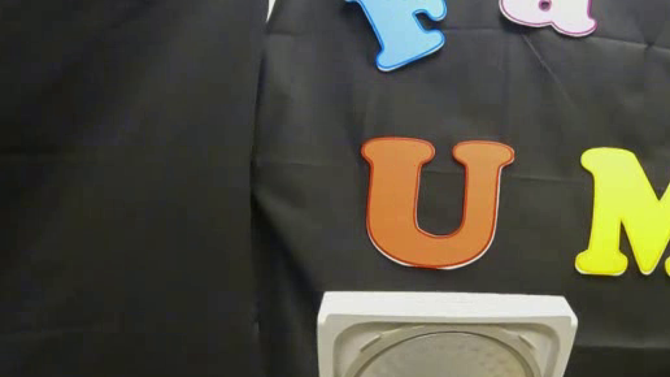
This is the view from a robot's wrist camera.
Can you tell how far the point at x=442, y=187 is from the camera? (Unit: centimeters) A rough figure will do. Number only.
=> 83
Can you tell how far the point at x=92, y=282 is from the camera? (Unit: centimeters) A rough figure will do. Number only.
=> 63
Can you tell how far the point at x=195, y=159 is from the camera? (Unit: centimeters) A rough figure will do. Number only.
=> 82
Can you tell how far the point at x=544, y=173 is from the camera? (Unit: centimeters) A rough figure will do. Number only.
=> 75
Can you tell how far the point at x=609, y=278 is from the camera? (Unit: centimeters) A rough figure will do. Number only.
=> 67
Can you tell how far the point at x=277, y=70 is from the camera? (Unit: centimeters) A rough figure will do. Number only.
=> 97
